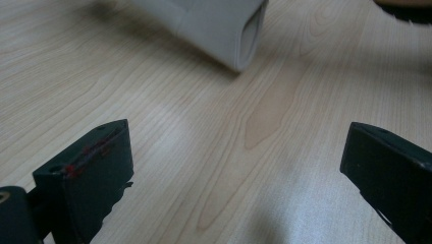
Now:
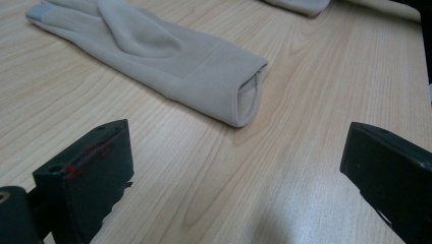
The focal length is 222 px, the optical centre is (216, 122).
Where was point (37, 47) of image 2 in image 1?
[49, 48]
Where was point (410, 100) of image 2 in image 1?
[422, 103]
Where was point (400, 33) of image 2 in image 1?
[412, 32]
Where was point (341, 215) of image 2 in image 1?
[353, 220]
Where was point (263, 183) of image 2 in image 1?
[275, 187]
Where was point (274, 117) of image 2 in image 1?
[285, 120]
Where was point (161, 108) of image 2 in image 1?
[173, 110]
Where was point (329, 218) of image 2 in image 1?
[341, 223]
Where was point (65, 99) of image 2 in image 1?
[78, 101]
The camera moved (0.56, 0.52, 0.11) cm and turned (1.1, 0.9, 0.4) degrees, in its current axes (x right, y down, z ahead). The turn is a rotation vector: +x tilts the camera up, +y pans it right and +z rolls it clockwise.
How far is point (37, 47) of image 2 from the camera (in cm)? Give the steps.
In image 1: (49, 48)
Lens distortion: small
Without the rotation = (49, 48) rotated by (-1.1, -0.9, -0.4) degrees = (44, 53)
Shift in x = 44 - 37 = 7 px, too small to triangulate
Depth by eye ≈ 19.7 cm
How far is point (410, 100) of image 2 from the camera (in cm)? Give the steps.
In image 1: (422, 103)
Lens distortion: small
Without the rotation = (422, 103) rotated by (-1.1, -0.9, -0.4) degrees = (415, 106)
Shift in y = 106 - 100 = 6 px, too small to triangulate
Depth by eye ≈ 19.2 cm
